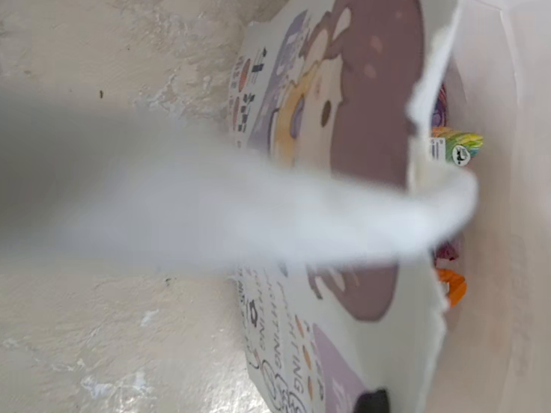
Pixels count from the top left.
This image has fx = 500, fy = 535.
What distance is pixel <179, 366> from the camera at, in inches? I'd say 14.2 in.
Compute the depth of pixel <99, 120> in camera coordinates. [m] Its depth is about 0.337 m.
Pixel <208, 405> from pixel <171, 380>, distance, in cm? About 2.8 cm, straight-line.
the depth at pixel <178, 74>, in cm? Roughly 33.3 cm from the viewpoint.
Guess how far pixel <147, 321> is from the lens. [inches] 14.0 in or so.
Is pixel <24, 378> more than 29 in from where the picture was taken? No.
